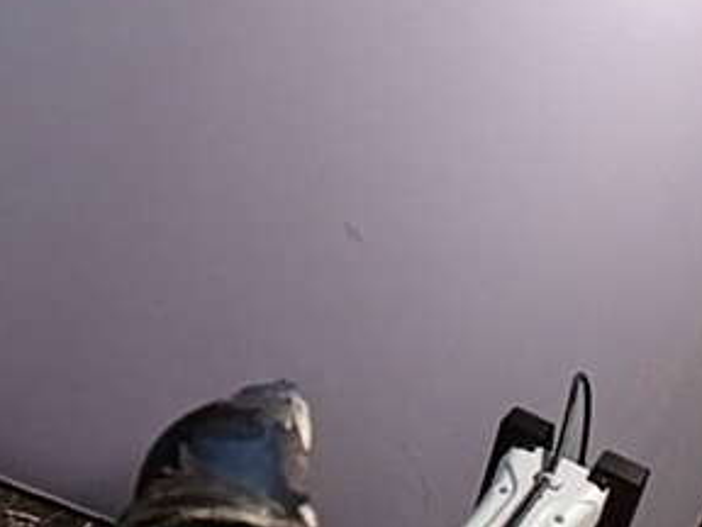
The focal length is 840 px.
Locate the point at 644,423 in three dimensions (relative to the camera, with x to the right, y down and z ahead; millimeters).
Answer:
(333, 181, 898)

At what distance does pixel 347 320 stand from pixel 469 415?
0.568 feet

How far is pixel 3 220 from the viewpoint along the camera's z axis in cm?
89.9

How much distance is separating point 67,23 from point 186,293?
323mm

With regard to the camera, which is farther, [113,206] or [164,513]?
[113,206]

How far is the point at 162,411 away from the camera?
3.071ft

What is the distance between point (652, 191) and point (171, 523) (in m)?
0.83

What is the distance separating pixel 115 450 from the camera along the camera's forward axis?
95.4 cm

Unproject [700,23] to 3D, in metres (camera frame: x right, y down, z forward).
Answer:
(0.366, -0.229, 0.785)

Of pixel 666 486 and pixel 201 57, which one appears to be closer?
pixel 201 57

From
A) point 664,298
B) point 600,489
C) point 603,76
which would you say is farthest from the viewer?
point 664,298

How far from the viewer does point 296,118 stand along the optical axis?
2.764 feet

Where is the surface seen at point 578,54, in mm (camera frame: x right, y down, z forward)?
(234, -200, 804)

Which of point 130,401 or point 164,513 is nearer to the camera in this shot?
point 164,513

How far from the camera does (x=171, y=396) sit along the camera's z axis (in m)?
0.93

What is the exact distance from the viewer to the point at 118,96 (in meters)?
0.85

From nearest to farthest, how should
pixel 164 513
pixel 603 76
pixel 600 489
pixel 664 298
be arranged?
pixel 164 513 < pixel 600 489 < pixel 603 76 < pixel 664 298

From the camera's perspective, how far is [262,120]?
846 millimetres

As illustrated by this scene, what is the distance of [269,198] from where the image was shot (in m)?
0.87

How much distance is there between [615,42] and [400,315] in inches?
14.01

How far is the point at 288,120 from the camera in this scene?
33.19 inches

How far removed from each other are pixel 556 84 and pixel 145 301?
19.52 inches

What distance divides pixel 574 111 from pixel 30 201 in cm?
59.6
